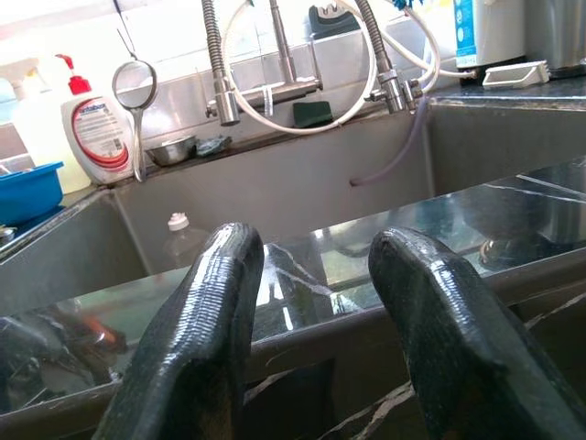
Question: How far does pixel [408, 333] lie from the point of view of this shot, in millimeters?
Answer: 80 mm

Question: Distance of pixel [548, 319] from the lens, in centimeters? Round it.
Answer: 13 cm

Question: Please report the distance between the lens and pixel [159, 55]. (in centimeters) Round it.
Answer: 59 cm

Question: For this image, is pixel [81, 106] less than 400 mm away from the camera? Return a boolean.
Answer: False

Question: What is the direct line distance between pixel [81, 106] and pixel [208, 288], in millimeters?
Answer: 583 mm

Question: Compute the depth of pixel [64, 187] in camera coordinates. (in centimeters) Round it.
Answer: 57 cm

